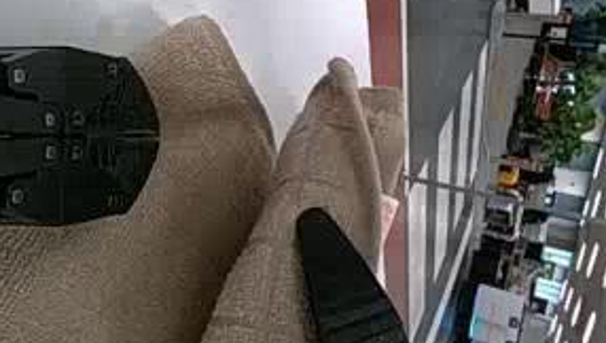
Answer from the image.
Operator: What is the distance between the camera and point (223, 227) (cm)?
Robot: 24.7 cm
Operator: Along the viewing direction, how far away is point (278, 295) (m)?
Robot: 0.181 m
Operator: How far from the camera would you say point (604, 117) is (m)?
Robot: 8.237 m
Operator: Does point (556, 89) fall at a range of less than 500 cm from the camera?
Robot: No
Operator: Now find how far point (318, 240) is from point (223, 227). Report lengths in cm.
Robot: 7.3 cm
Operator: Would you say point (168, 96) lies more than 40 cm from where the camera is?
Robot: No
